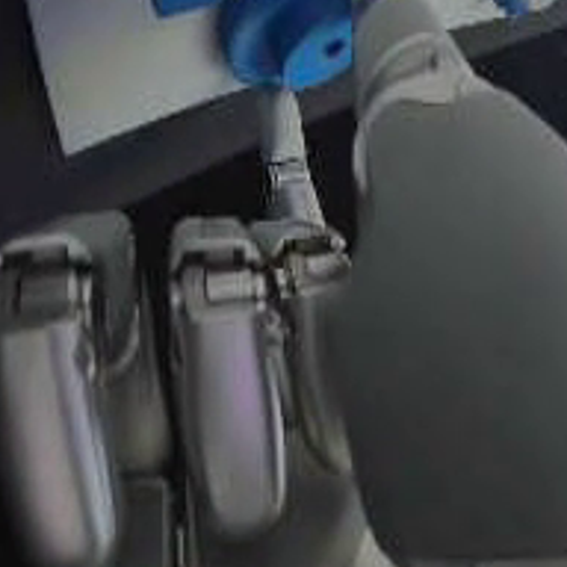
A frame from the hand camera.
- the gear seen at [302, 1] depth estimate: 9.5 cm
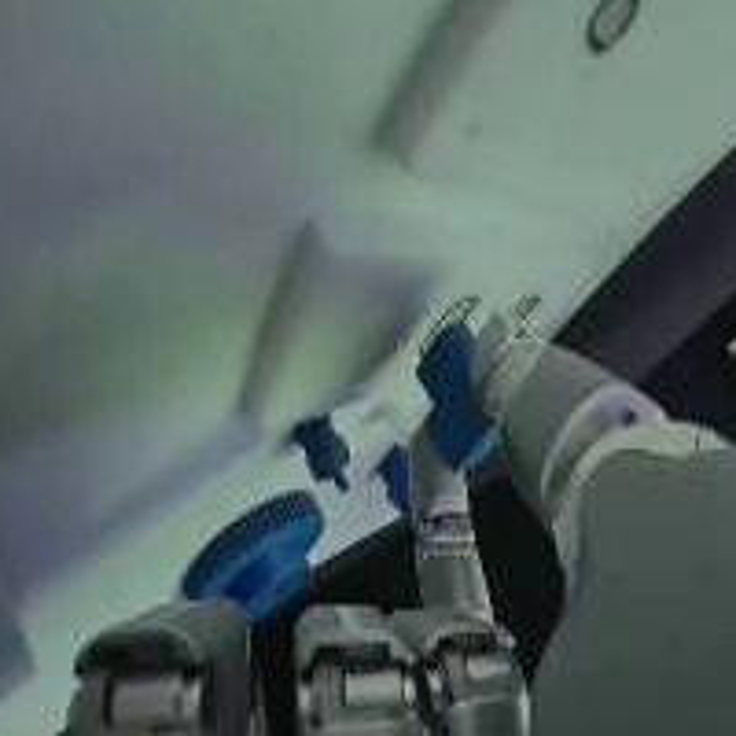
- point [561, 255] depth estimate: 16.1 cm
